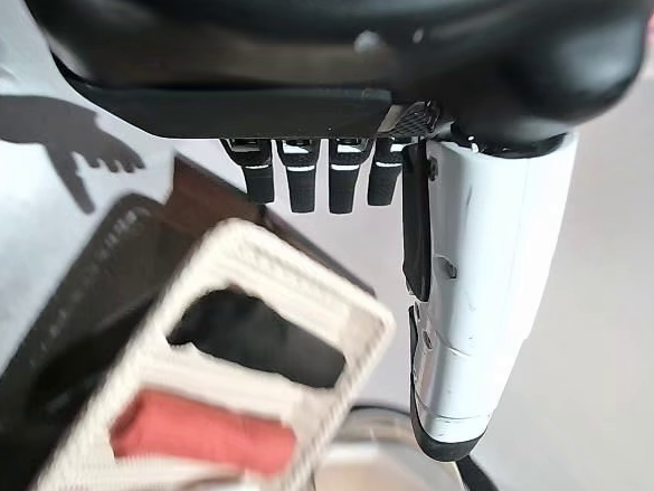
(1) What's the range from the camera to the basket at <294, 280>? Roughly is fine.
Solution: 15 in from the camera.
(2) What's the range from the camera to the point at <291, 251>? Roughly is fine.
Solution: 13 in from the camera.
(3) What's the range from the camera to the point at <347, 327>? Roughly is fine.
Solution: 20 in from the camera.
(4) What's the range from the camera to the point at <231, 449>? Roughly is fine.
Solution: 13 in from the camera.
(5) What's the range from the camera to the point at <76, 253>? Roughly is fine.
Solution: 16 in from the camera.
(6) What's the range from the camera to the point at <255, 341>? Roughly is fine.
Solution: 12 in from the camera.
